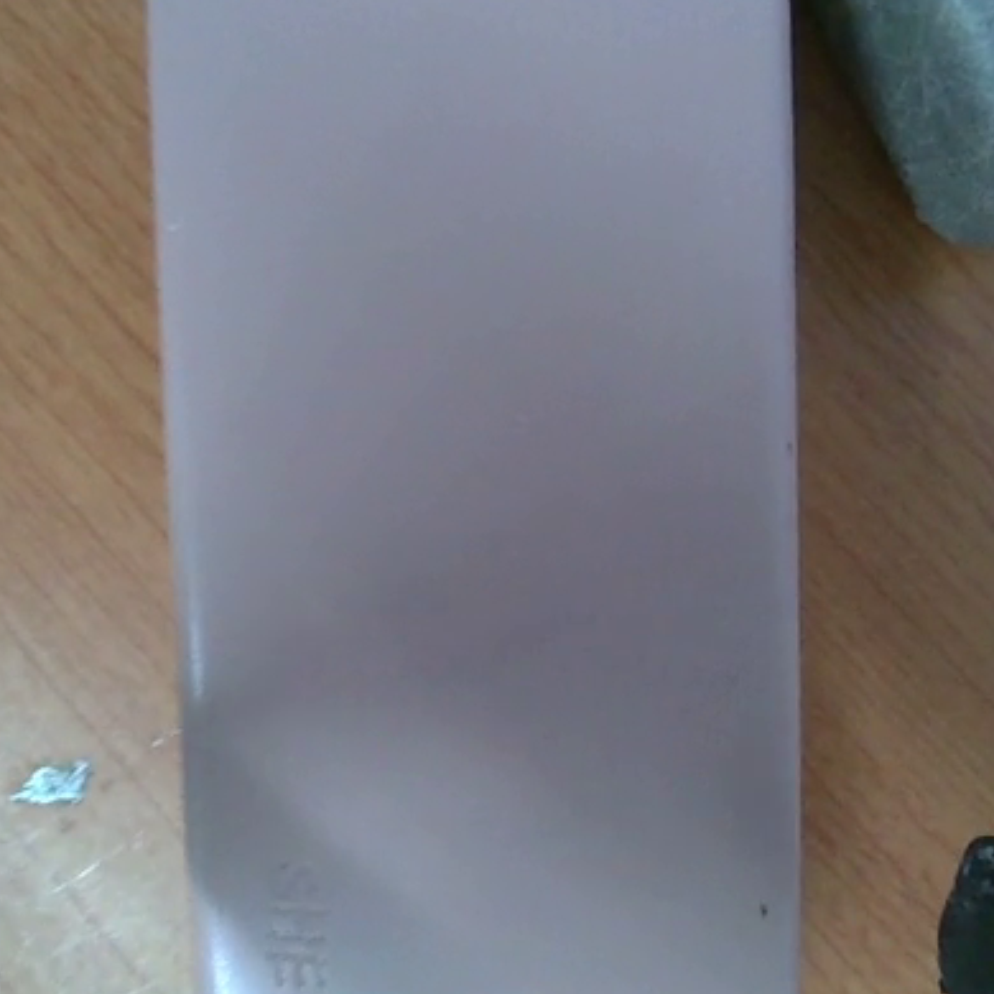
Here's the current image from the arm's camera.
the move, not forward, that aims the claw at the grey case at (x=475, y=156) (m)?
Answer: 0.001 m right; 0.061 m up
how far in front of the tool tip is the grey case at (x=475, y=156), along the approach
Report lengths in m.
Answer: 0.030 m
